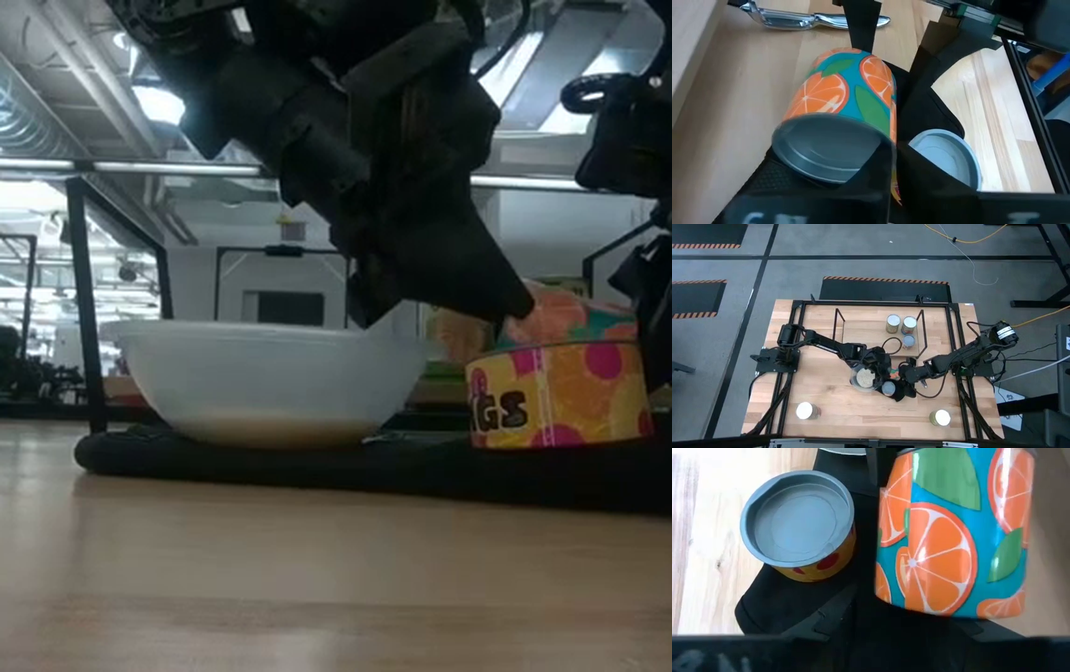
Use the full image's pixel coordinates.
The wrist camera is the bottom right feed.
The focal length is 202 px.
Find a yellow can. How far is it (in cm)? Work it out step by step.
Pixel: (802, 526)
Endpoints: (741, 530), (853, 523)
Apparent span = √((853 − 741)² + (530 − 523)²) = 112 px
Real span ≈ 6.4 cm
Distance from the camera = focal length × real span ÷ apparent span = 202 × 6.4 ÷ 112 = 11.5 cm
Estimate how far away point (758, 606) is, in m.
0.13
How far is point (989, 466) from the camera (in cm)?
6.3
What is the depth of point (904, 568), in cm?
7.4
